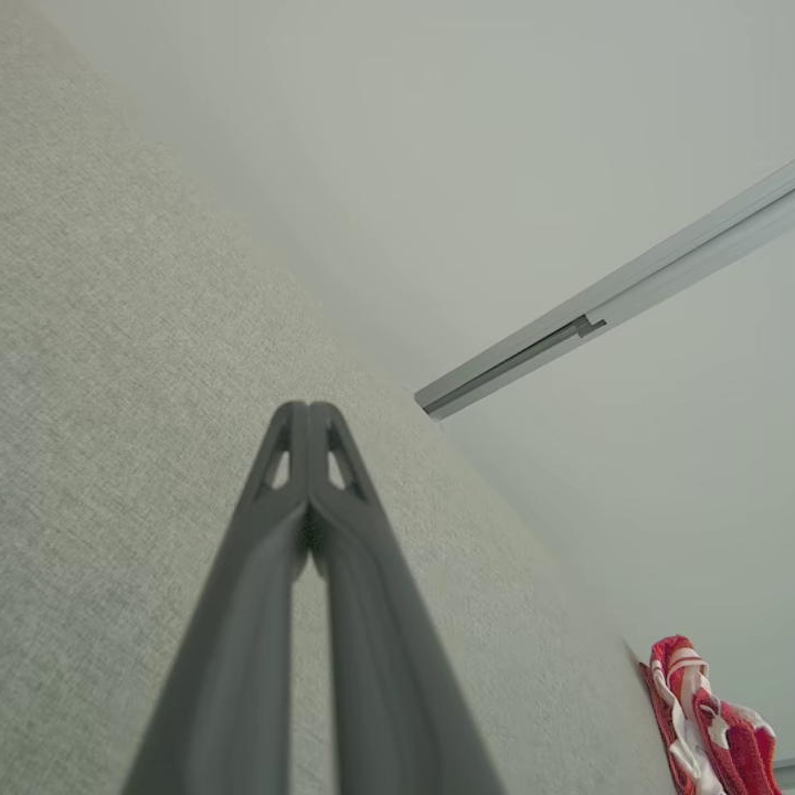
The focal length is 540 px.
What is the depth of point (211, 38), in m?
0.614
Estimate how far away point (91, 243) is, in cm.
26.5
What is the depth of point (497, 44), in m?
0.561
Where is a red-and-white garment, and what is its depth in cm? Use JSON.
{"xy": [717, 735], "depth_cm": 46.7}
